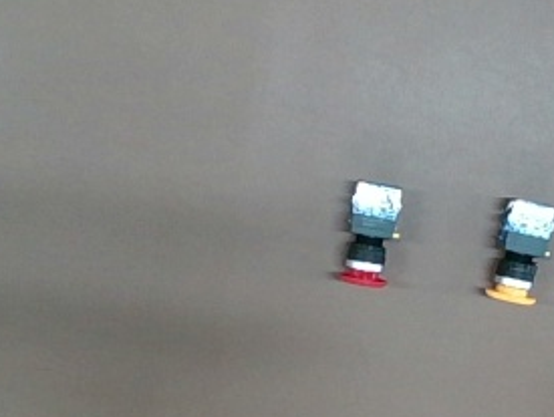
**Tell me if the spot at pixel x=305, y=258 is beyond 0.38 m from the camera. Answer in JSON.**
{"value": true}

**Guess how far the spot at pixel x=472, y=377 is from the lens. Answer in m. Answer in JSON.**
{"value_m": 0.603}

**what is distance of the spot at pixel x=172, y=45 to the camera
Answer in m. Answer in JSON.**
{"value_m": 0.603}

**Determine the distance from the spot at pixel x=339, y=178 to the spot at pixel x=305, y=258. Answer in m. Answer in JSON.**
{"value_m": 0.068}

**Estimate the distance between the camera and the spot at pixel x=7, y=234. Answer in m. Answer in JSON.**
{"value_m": 0.625}

